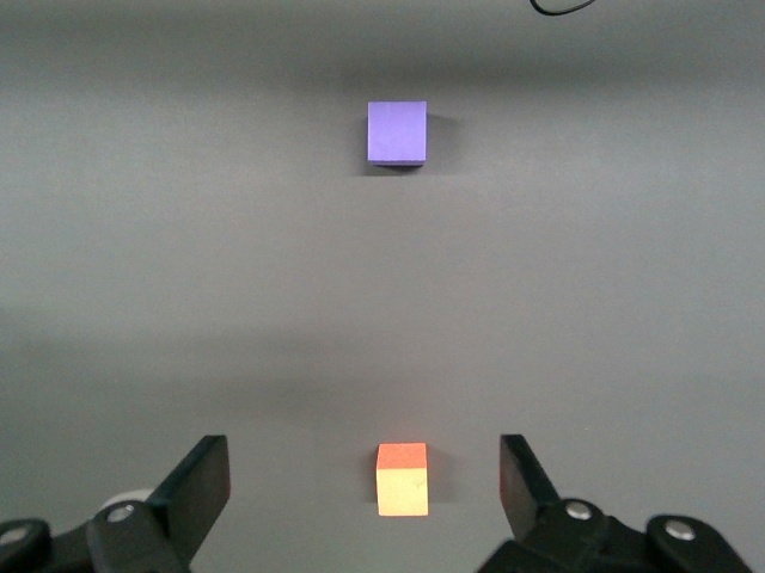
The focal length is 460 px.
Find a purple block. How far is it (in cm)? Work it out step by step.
Position in the image: (397, 124)
Endpoints: (397, 102), (397, 165)
Span in pixels = 165 - 102 = 63 px
Actual span: about 6.5 cm
Distance from the camera = focal length * actual span / span in pixels = 460 * 6.5 / 63 = 47.5 cm
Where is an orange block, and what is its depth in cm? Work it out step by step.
Position in the image: (402, 462)
Endpoints: (377, 479), (426, 479)
Span in pixels = 426 - 377 = 49 px
Actual span: about 5.8 cm
Distance from the camera = focal length * actual span / span in pixels = 460 * 5.8 / 49 = 54.4 cm
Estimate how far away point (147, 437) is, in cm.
62.3
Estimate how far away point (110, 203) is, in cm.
57.1
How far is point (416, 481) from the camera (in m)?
0.550
